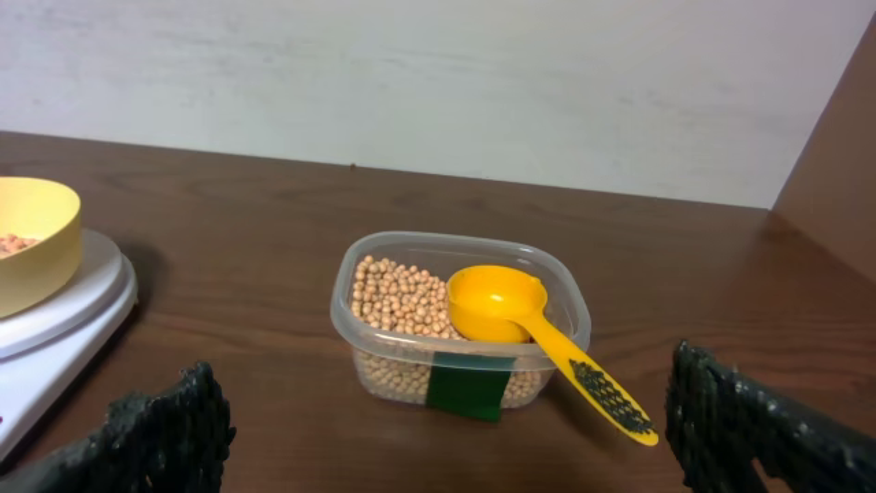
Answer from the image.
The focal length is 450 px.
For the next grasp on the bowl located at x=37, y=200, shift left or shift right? left
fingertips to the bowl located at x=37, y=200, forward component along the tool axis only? 218 mm
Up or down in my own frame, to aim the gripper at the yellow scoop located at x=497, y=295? down
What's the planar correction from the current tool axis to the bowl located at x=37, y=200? 278 mm to the left / 29 mm down
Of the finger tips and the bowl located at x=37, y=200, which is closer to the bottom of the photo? the finger tips
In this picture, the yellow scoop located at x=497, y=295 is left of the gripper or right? right
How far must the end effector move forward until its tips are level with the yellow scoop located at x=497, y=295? 185 mm
